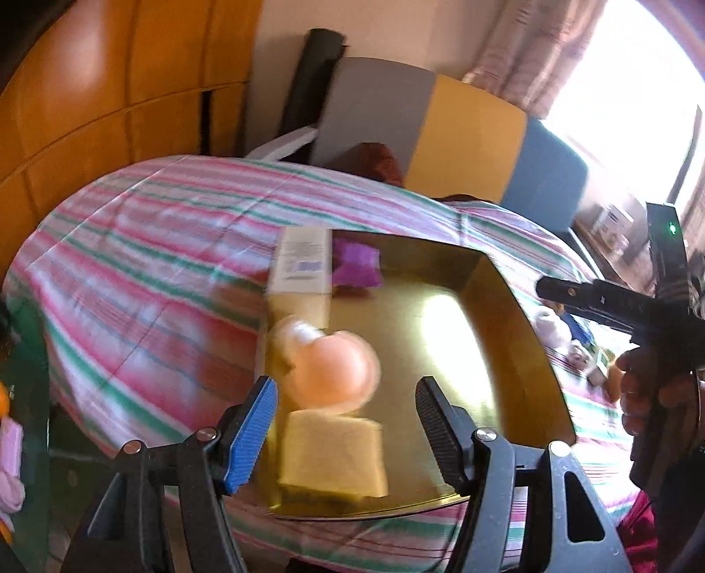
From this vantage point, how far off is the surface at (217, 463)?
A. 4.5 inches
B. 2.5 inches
B.
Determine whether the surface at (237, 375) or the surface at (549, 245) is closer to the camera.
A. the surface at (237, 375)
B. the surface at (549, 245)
A.
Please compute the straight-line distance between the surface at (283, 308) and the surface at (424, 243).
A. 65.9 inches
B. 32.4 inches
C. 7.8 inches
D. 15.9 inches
C.
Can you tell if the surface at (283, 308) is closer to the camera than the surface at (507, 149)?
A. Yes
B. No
A.
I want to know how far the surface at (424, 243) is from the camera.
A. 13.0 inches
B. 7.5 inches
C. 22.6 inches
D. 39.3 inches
A.
